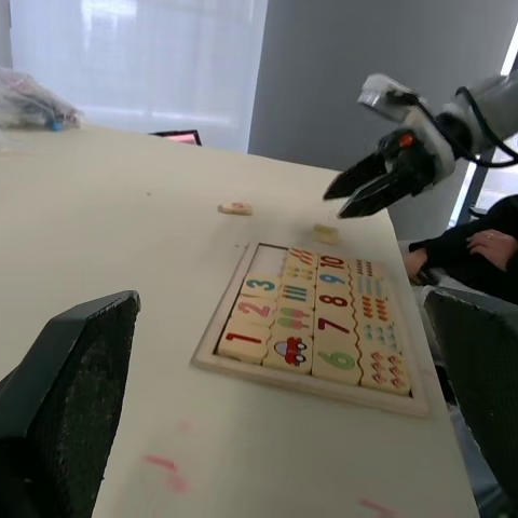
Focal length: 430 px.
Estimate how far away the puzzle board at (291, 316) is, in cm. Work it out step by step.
True size ≈ 13.3 cm
Endpoints: (221, 301), (409, 342)
Size in the image = √((409 − 221)² + (342 − 301)²) = 192 px
Distance = focal length × true size ÷ size in the image = 430 × 13.3 ÷ 192 = 29.8 cm
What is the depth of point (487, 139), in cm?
41.3
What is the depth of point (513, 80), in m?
0.394
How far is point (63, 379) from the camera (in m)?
0.063
